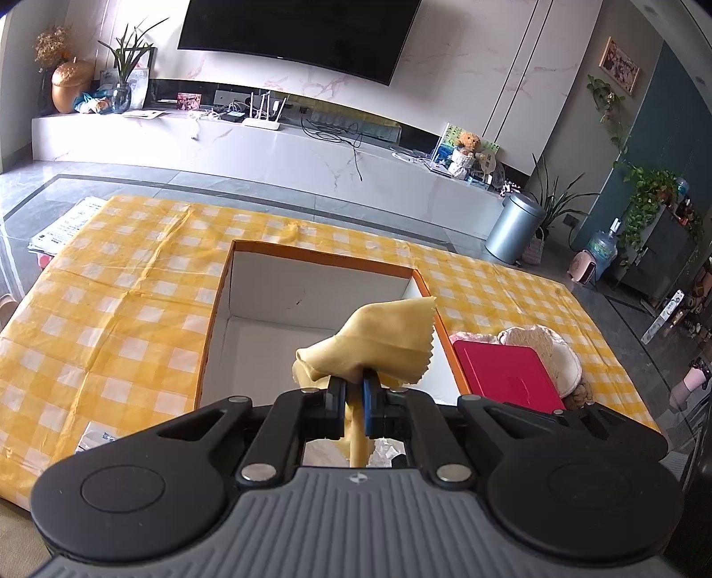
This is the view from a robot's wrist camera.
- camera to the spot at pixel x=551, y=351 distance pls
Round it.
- ~42cm
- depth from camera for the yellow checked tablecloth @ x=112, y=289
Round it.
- ~35cm
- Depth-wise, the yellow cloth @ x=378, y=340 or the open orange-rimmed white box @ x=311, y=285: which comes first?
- the yellow cloth
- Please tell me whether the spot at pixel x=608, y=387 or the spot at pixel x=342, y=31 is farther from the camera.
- the spot at pixel x=342, y=31
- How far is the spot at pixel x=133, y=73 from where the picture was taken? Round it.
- ~126cm
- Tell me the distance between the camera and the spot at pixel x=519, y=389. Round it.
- ~28cm
